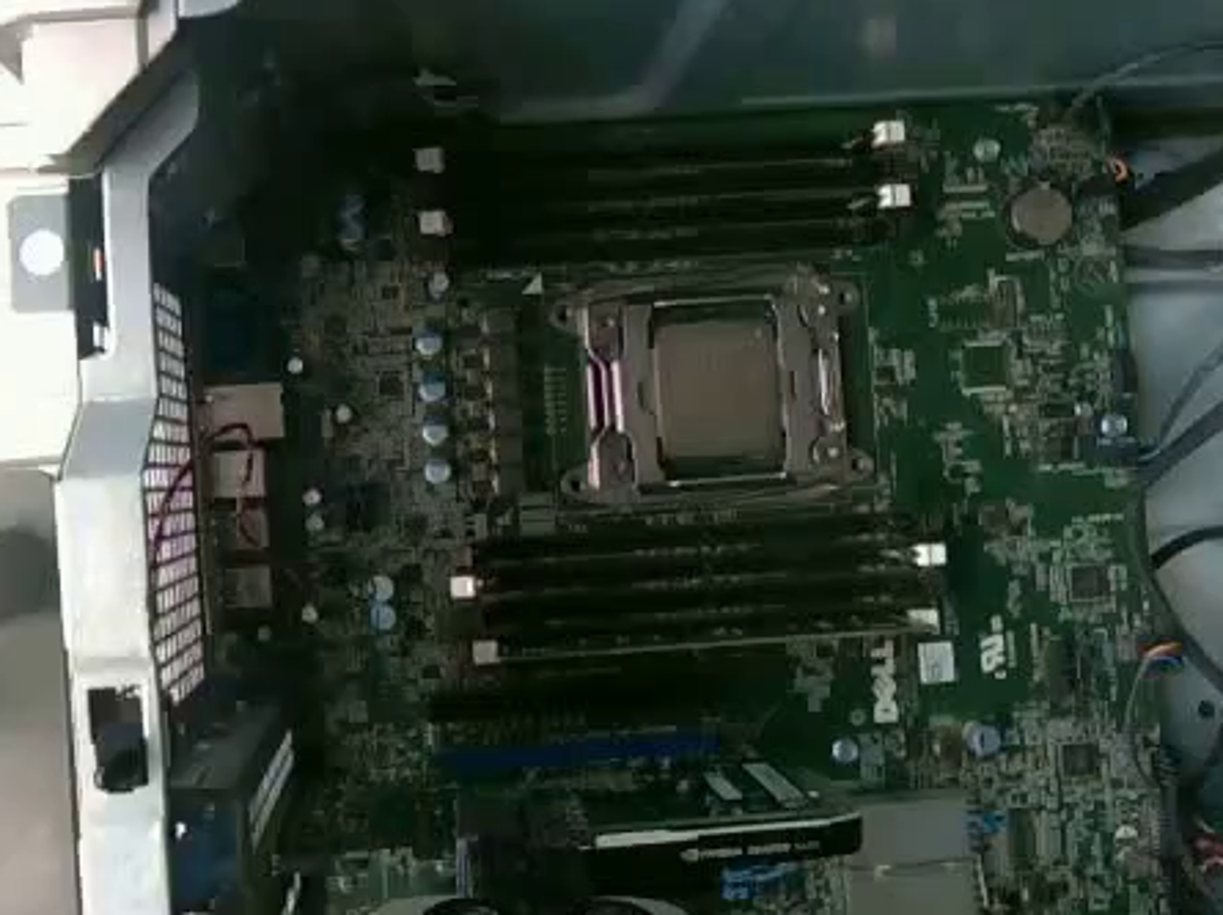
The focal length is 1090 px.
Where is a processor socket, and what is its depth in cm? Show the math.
Location: (715, 380)
Opposite edges: (590, 394), (839, 375)
Span in the image = √((839 − 590)² + (394 − 375)²) = 250 px
Real span ≈ 8.2 cm
Distance from the camera = focal length × real span / span in the image = 1090 × 8.2 / 250 = 35.8 cm
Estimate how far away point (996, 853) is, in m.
0.357
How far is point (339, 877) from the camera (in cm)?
34.9
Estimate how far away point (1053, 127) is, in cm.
36.6
